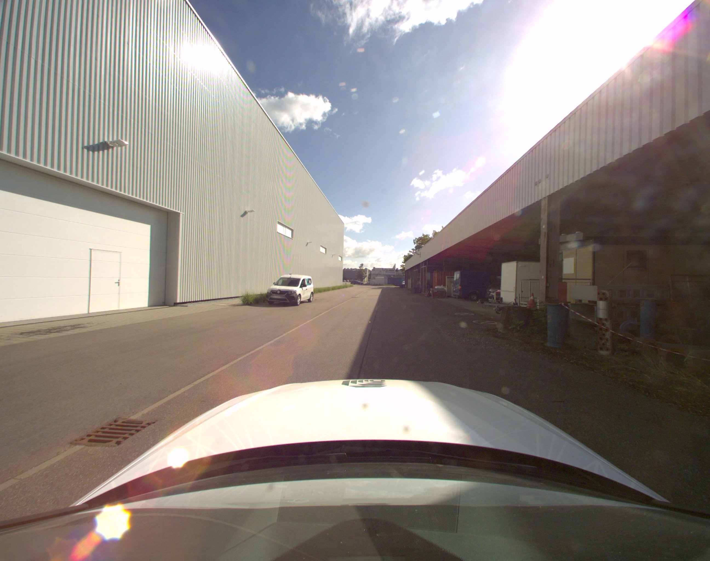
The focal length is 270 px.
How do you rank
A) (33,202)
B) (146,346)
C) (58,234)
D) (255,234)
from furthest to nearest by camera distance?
(255,234), (58,234), (33,202), (146,346)

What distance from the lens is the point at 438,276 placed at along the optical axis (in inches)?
1082

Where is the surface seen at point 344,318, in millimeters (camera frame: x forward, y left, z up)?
(11033, 641, -1604)

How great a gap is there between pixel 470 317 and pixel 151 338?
1065cm

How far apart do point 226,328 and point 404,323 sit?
595cm

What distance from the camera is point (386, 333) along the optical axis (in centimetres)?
779

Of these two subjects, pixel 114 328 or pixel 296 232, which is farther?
pixel 296 232

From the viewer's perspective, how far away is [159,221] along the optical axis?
12246 mm

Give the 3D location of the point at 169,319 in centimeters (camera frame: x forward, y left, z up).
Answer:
(930, 665, -139)

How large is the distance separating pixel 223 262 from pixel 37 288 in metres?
8.31

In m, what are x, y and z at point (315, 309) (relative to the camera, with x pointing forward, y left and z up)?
(14.07, 2.37, -1.60)

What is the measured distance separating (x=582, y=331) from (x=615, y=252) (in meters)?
3.42

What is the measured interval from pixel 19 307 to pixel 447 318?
13793 mm

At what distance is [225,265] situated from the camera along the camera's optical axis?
16.4 m

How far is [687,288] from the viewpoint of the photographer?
5.94 metres

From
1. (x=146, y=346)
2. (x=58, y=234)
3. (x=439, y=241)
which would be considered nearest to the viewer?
(x=146, y=346)

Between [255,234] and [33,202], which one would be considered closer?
[33,202]

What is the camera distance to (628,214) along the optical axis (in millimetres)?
13342

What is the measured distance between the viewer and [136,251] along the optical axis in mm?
11121

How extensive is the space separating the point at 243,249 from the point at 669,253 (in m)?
20.3

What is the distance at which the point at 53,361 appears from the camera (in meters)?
4.72

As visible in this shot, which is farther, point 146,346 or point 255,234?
point 255,234

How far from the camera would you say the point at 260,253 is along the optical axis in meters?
20.7
